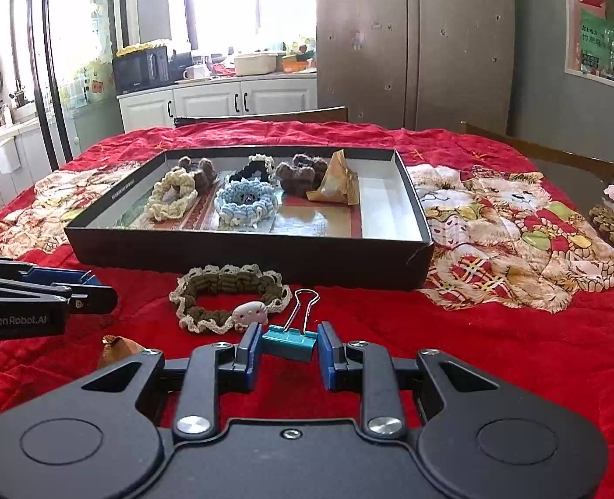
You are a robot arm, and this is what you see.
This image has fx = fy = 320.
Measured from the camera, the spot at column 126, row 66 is 1646 millimetres away.
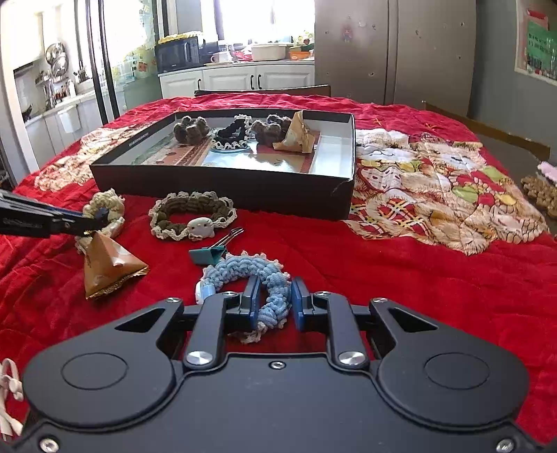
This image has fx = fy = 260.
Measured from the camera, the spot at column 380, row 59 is 1092 millimetres away.
